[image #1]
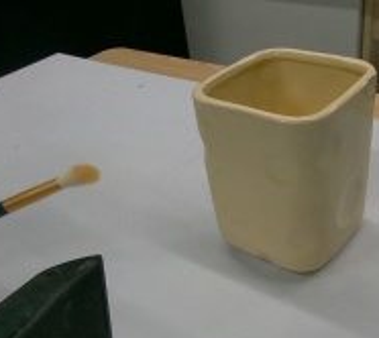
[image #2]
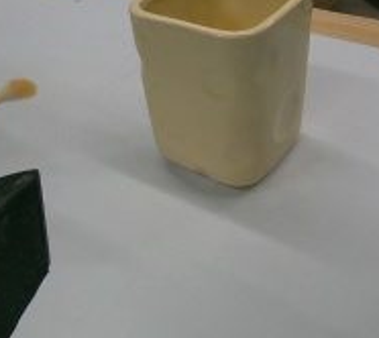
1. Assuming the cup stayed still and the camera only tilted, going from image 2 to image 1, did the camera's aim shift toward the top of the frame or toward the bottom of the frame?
Toward the top of the frame
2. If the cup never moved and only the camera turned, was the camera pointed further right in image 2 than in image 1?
Yes
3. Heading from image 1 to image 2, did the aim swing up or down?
Down
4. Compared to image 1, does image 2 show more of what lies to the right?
Yes
